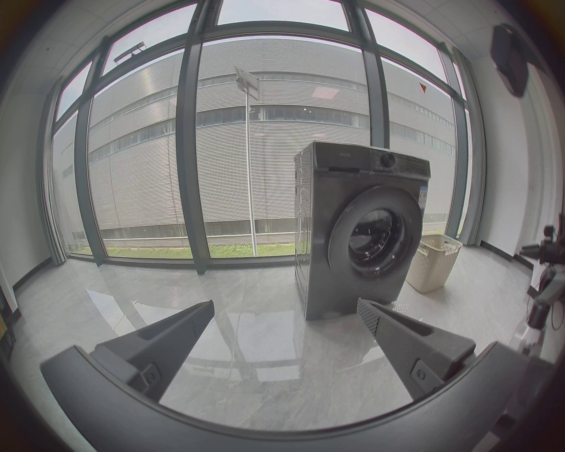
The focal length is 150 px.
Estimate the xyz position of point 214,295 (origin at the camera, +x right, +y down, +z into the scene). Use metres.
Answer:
(-0.443, 0.461, 0.912)

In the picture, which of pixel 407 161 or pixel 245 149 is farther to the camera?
pixel 245 149

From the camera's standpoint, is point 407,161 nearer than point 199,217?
Yes

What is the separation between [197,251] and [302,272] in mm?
811

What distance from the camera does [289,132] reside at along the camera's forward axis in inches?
39.41

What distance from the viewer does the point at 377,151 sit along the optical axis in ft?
1.537

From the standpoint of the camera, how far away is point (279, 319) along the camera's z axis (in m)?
0.738

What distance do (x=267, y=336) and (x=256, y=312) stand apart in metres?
0.167

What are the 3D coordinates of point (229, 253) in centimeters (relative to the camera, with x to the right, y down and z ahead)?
(-44.9, 23.9, 125.3)

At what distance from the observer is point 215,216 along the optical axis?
45.16 inches

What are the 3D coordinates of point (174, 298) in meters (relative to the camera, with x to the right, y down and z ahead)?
(-0.722, 0.491, 0.840)

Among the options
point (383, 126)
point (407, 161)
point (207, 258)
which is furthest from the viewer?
point (207, 258)

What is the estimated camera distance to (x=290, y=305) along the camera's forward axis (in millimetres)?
836

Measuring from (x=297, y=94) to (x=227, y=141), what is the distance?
2.054ft

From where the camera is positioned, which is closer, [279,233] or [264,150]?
[264,150]

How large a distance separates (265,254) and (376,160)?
105.7cm

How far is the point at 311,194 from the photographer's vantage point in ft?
1.682

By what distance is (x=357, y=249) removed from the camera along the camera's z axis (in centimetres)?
68.5

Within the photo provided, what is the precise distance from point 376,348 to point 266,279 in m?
0.808

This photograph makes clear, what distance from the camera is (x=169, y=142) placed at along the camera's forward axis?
3.051ft

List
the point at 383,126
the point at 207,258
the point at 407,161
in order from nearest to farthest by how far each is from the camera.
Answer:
the point at 407,161
the point at 383,126
the point at 207,258

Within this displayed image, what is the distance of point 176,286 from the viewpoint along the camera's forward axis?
96.0 centimetres

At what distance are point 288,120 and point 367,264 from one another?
1.060 meters
